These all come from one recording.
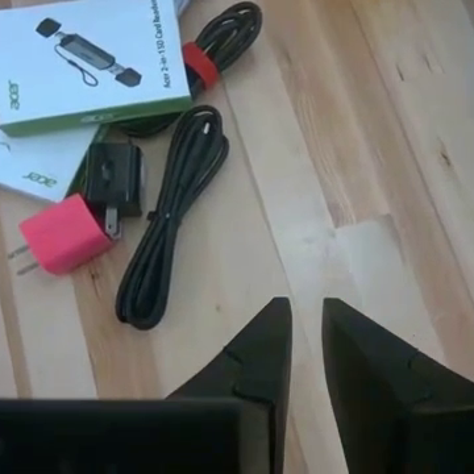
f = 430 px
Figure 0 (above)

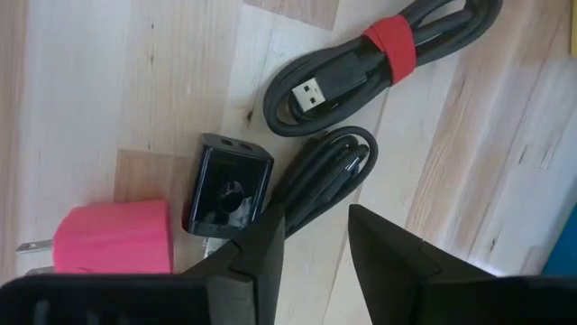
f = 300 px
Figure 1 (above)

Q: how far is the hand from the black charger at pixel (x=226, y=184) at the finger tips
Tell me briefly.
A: That's about 40 millimeters.
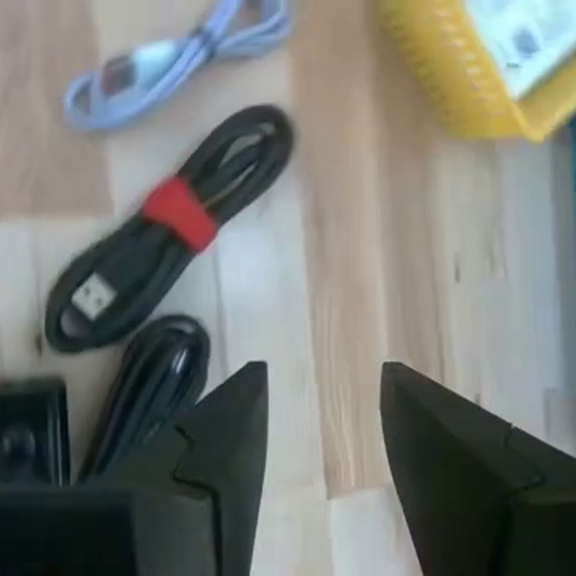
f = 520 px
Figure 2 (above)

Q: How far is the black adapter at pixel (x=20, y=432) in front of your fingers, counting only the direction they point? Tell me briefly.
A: About 51 millimeters, forward only.
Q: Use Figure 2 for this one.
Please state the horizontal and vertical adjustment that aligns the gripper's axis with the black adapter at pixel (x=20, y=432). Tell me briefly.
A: Approximately 98 millimeters to the left and 50 millimeters down.
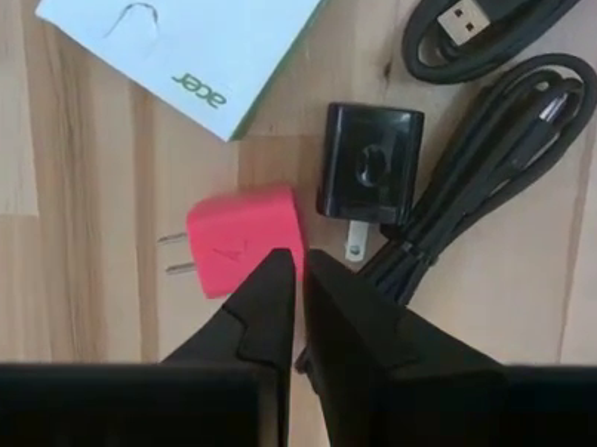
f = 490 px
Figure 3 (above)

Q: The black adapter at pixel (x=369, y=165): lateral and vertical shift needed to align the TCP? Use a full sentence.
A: The offset is 28 millimeters to the right and 6 millimeters up.
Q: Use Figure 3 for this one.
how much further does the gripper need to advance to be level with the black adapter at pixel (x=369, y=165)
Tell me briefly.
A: 55 millimeters in the pointing direction.
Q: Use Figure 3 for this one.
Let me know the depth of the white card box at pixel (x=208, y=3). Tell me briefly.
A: 167 millimeters, roughly.
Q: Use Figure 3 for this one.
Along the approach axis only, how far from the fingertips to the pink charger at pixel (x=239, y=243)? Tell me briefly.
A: The pink charger at pixel (x=239, y=243) is 52 millimeters ahead.
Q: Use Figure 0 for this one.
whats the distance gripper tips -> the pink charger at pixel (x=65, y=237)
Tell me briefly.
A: Around 187 millimeters, I'd say.
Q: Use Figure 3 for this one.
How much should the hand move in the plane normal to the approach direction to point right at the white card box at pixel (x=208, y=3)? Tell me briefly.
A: I'd say 26 millimeters to the left and 55 millimeters up.
